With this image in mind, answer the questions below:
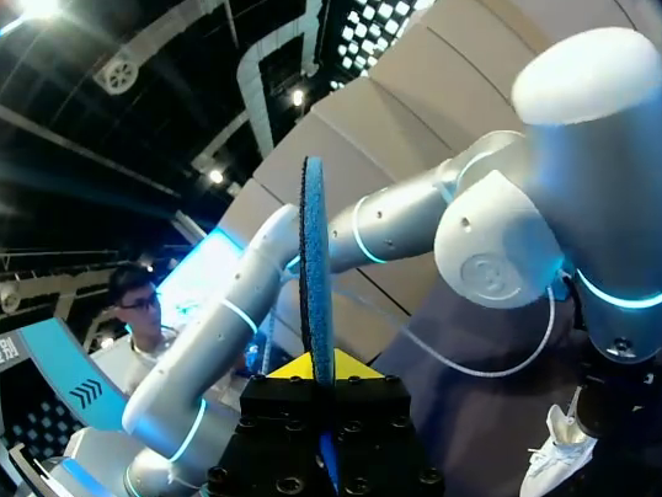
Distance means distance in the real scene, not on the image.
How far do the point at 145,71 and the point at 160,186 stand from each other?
2905mm

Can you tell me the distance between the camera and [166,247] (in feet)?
18.636

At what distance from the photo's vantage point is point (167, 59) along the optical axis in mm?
2647

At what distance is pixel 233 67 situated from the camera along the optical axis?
12.636ft

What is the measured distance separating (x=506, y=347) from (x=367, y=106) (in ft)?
6.597

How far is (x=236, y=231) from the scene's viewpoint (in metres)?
1.988

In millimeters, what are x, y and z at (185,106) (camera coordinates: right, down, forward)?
(-2755, -2737, 3831)

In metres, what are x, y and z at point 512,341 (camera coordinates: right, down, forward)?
(0.428, 0.214, 0.471)

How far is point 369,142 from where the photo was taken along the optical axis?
1.830 meters

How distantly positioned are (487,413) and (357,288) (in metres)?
1.638

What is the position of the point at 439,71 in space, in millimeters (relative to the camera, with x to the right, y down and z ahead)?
(990, -1607, 1801)

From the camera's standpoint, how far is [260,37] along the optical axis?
11.864 ft

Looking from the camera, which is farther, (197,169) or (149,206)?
(197,169)

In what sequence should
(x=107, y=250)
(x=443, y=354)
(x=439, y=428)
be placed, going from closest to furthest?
(x=439, y=428)
(x=443, y=354)
(x=107, y=250)

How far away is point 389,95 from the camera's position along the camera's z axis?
202.2 centimetres

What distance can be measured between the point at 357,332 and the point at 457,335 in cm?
152.3

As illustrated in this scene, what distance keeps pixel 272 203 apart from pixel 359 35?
471.8 cm

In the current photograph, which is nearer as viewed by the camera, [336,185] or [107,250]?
[336,185]

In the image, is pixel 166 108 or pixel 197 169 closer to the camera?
pixel 166 108

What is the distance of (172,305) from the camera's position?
4.949 feet

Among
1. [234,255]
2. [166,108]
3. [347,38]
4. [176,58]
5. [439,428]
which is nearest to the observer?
[439,428]

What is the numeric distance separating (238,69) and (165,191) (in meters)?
3.173

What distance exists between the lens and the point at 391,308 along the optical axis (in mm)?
2044
